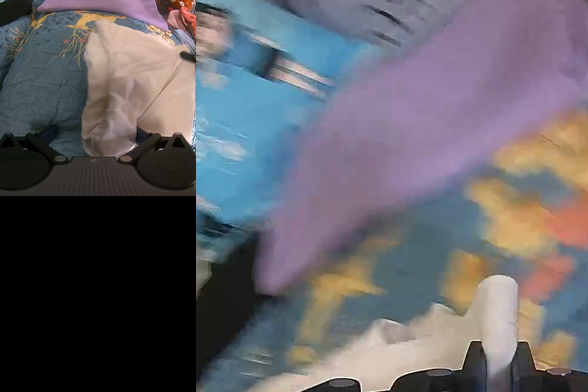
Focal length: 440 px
farther item, point (571, 230) vs point (212, 161): point (212, 161)
the blue printed cushion @ (203, 95) camera range: 0.58 meters
viewer distance to point (272, 168): 0.61 meters
distance camera to point (231, 313): 0.54 meters
